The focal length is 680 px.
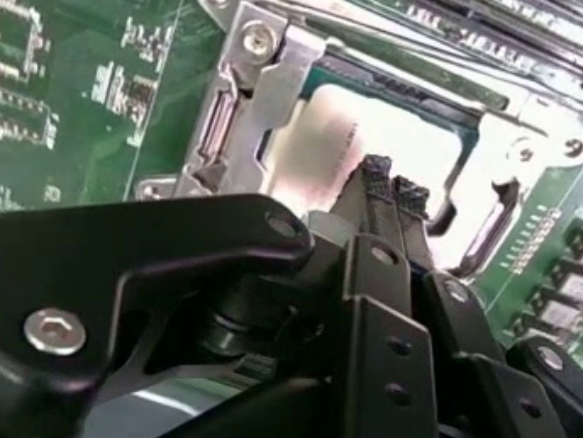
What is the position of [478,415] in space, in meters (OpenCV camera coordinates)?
(0.026, 0.027, 0.091)

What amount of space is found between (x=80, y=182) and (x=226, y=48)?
2.25 inches

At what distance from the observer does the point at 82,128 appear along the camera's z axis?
0.175 meters

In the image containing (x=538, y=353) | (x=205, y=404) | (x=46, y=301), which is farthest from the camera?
(x=205, y=404)

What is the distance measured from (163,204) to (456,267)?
0.339 feet

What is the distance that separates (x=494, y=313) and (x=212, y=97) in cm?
10.1

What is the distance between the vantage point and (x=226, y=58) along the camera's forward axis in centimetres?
15.8

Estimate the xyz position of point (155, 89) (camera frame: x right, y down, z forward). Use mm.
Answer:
(-33, -32, 168)

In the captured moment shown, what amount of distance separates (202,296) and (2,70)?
0.097 meters

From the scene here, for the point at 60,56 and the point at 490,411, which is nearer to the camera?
the point at 490,411

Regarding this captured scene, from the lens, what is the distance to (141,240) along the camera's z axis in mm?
92

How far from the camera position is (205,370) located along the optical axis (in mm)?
107

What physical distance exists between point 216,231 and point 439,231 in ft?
0.282

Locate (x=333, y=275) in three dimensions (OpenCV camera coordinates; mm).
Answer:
(7, 10, 117)

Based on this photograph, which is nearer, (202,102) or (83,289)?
(83,289)

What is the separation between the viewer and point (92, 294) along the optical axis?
79 mm

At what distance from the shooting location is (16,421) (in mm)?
69

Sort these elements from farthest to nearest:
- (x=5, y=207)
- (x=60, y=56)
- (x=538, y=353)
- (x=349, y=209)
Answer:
(x=5, y=207), (x=60, y=56), (x=349, y=209), (x=538, y=353)

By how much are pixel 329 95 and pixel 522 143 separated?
0.049 metres

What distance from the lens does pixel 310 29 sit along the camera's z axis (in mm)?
154

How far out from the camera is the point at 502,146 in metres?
0.160

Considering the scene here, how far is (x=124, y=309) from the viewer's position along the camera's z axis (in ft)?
0.285
